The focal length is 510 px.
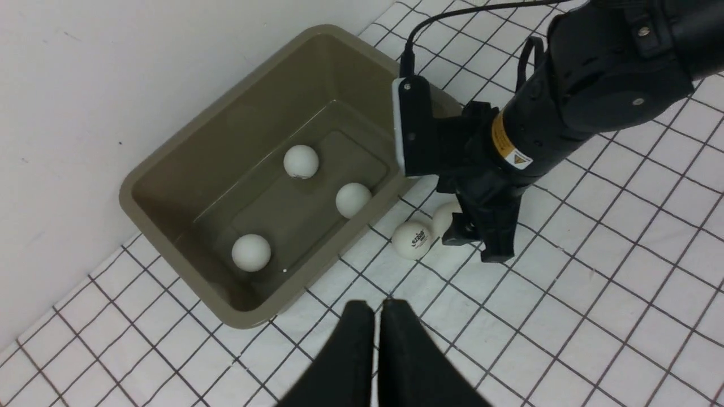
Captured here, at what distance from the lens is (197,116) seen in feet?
1.78

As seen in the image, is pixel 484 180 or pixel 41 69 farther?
pixel 41 69

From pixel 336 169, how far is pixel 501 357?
0.892ft

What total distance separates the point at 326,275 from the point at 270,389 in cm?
12.4

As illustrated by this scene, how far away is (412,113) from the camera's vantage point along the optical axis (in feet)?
1.26

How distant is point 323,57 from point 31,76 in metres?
0.29

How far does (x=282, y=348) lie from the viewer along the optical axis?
50.6cm

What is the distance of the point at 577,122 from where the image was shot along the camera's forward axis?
299 millimetres

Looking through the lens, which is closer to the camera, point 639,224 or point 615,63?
point 615,63

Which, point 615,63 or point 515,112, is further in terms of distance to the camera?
point 515,112

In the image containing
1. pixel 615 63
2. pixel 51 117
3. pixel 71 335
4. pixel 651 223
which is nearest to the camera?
pixel 615 63

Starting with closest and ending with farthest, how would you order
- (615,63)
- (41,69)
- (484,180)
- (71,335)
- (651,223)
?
(615,63) → (484,180) → (41,69) → (651,223) → (71,335)

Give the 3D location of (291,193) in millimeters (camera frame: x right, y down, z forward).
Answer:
(-84, -19, 586)

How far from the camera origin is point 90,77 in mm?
456

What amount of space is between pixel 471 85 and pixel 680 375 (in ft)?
1.23

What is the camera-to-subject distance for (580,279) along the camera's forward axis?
0.49 m

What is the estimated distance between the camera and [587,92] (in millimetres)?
278

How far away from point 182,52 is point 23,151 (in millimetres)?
170

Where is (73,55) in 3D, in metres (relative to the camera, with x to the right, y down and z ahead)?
(-0.246, -0.131, 0.433)

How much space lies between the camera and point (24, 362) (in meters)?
0.54

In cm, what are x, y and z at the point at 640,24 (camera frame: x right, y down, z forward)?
(13.8, -9.3, 25.7)

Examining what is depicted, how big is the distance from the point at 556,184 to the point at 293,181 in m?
0.29

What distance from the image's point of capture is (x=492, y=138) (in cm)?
36.7
